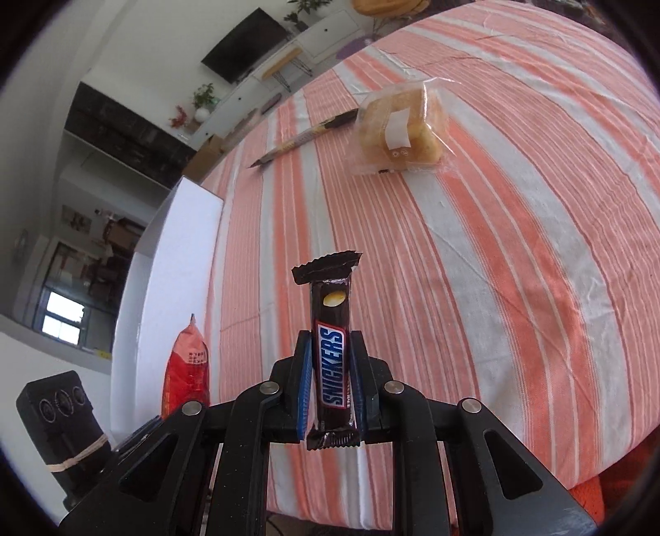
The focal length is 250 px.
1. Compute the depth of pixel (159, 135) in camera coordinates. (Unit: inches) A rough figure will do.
Approximately 90 inches
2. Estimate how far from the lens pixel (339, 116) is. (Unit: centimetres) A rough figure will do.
Approximately 28 centimetres
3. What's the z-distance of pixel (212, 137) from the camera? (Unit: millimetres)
Approximately 2366 millimetres
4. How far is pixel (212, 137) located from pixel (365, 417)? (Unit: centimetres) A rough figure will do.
Approximately 307 centimetres
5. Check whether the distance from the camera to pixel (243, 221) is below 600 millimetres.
Yes
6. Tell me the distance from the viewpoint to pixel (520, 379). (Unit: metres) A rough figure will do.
Approximately 0.11 metres
